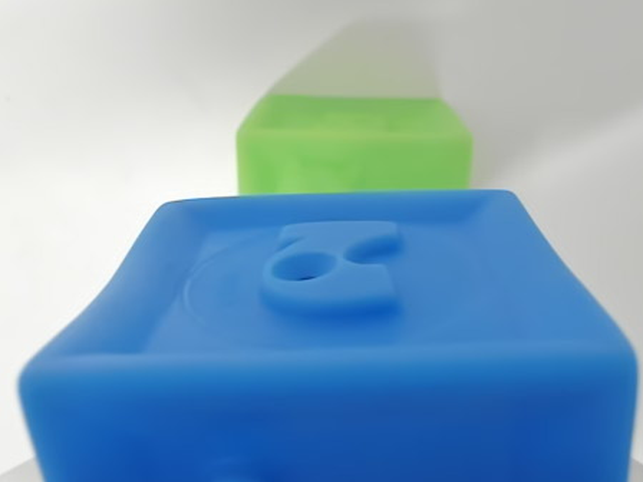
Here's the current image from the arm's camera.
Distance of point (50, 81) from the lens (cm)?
21.7 cm from the camera.
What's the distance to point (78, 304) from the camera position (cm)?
The depth is 24.0 cm.
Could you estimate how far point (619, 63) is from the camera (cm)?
Maybe 20.6 cm.
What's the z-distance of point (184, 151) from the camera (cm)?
Maybe 22.2 cm.
